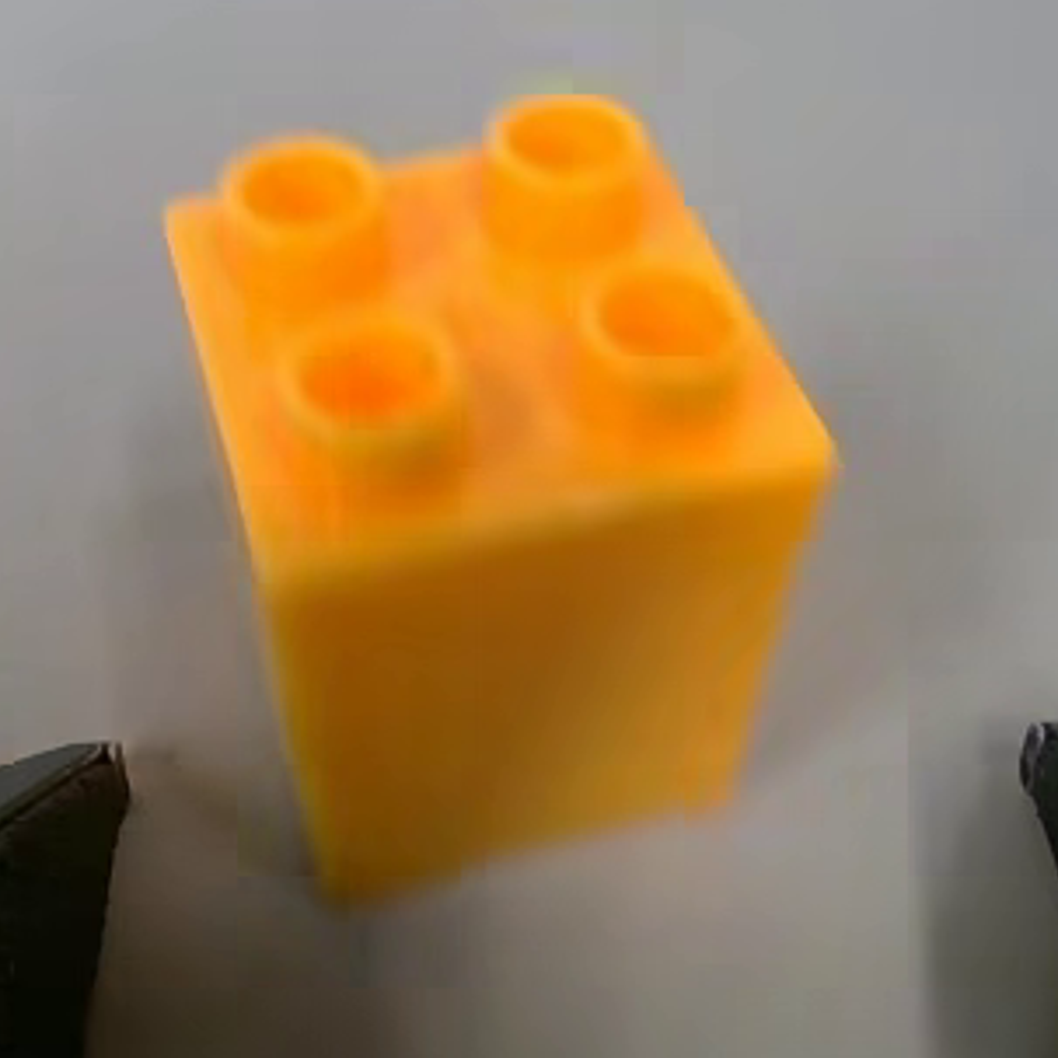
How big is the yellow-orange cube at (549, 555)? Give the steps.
Physical span ~ 4.9 cm
Opposite edges: (454, 154), (614, 827)
Apparent span = sqrt((614 - 454)**2 + (827 - 154)**2) = 692 px
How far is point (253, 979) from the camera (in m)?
0.10
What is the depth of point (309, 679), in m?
0.08
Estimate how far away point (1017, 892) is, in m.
0.10
